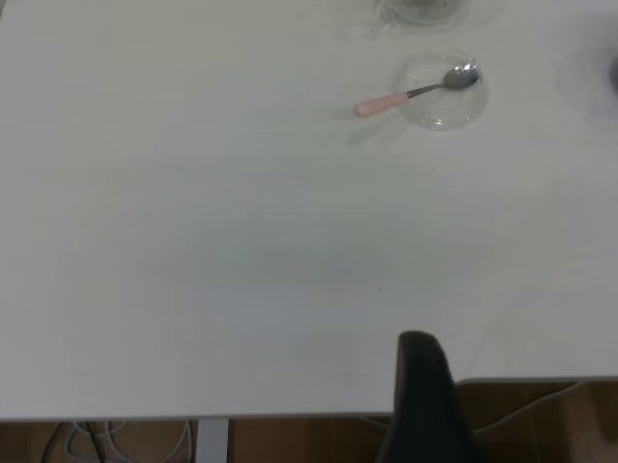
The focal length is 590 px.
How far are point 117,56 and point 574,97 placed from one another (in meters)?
0.444

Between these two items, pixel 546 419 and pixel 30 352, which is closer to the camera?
pixel 30 352

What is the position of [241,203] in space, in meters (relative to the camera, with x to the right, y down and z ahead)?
(-0.065, -0.031, 0.520)

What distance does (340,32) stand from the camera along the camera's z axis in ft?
1.986

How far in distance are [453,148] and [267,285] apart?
0.701 feet

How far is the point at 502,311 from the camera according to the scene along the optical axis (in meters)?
0.478

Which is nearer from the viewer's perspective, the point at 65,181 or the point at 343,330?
the point at 343,330

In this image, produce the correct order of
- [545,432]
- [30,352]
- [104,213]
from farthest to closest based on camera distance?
[545,432], [104,213], [30,352]

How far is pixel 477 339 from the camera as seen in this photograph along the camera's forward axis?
1.536ft

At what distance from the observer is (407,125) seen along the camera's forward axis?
21.85 inches

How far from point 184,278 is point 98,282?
70mm

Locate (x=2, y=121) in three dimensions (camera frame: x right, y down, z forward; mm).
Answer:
(-293, -110, 558)

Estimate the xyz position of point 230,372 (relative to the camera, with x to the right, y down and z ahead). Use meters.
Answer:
(-0.066, 0.104, 0.459)

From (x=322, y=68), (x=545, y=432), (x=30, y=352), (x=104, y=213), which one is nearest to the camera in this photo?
(x=30, y=352)

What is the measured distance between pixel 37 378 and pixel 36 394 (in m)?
0.012

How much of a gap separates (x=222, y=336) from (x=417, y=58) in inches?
13.10

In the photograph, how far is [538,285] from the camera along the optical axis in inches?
19.16

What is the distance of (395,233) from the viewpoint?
50.7cm

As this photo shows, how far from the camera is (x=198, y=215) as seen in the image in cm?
51.5

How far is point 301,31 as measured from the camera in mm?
606

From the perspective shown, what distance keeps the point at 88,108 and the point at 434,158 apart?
0.327m

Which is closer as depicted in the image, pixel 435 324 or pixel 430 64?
pixel 435 324

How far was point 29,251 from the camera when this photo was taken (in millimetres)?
502
